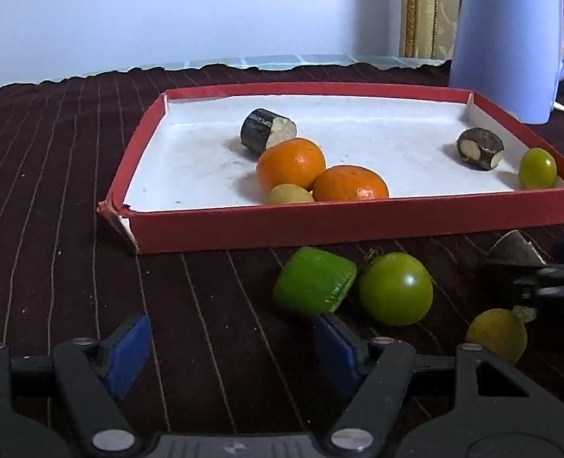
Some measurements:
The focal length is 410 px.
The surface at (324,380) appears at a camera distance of 16 cm.
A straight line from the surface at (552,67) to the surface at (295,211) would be 44 cm long.
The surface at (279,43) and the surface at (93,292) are 78 cm apart.
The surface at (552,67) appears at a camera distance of 40 cm.
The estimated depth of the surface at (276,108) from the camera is 36 cm.
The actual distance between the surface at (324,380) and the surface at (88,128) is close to 34 cm.
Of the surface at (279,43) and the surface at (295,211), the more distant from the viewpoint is the surface at (279,43).
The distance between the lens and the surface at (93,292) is 19 cm.
